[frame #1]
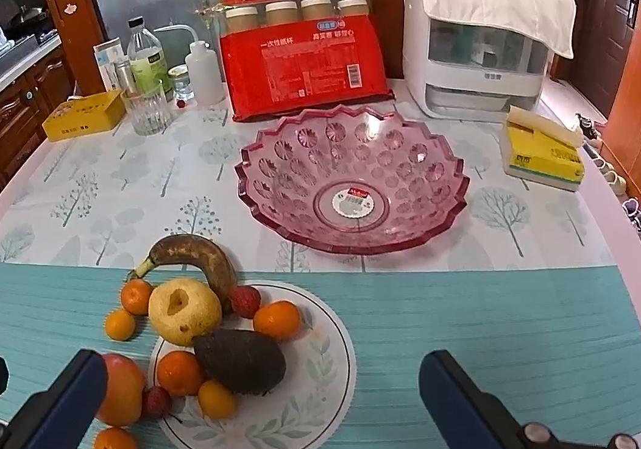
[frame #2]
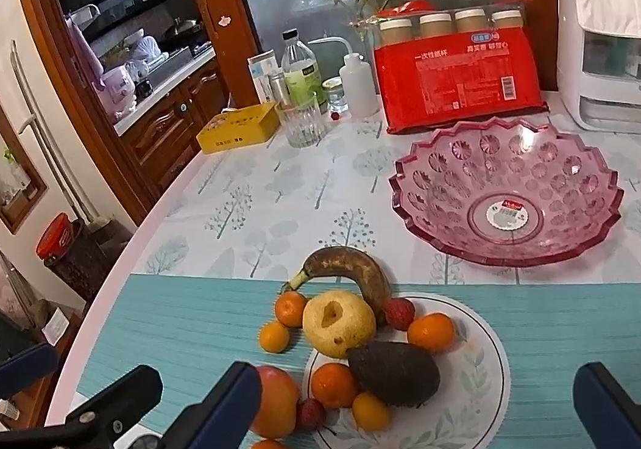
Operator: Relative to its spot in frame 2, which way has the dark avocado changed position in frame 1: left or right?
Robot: left
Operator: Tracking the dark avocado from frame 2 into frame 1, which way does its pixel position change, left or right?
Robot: left
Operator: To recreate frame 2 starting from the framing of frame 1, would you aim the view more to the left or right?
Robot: left
